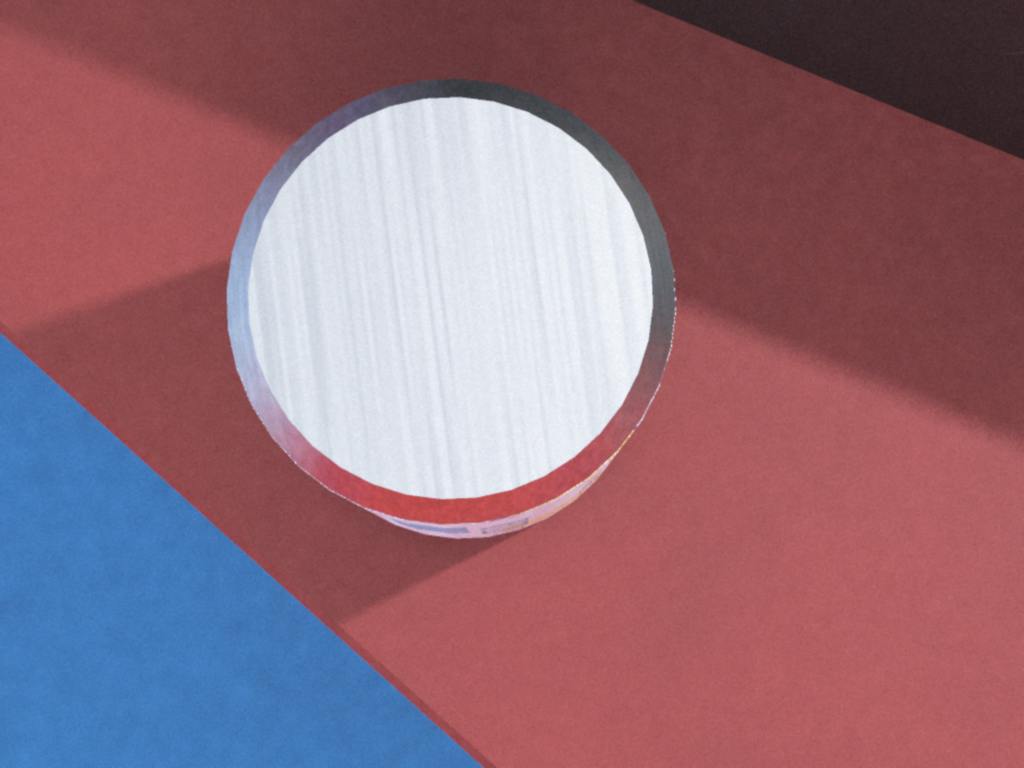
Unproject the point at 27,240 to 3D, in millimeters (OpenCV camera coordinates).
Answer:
(-103, -30, 486)

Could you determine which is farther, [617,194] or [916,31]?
[916,31]

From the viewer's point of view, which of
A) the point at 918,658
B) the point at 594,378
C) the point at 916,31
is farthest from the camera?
the point at 918,658

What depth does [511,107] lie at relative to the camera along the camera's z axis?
377 millimetres

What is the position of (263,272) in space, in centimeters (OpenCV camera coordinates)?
(-4.1, -1.8, 37.5)

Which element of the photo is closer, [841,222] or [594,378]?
[594,378]

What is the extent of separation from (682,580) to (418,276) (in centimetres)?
13.1

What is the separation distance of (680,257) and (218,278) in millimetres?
98

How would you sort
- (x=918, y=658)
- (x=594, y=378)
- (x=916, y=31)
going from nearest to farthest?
(x=594, y=378), (x=916, y=31), (x=918, y=658)

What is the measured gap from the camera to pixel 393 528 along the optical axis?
48.1 cm

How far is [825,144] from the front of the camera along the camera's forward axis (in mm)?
488

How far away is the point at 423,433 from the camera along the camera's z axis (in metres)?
0.372

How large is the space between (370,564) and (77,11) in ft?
0.439

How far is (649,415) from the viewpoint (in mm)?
483

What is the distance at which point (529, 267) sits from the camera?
375 mm

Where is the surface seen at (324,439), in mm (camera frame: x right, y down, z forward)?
(-30, 9, 372)

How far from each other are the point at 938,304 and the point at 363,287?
15.9 centimetres

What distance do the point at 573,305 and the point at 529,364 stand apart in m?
0.012

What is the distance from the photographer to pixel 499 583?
48.0 cm

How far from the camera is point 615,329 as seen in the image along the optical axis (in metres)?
0.374

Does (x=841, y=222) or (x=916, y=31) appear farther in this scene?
(x=841, y=222)

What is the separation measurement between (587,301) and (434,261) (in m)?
0.026

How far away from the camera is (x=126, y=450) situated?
1281 mm
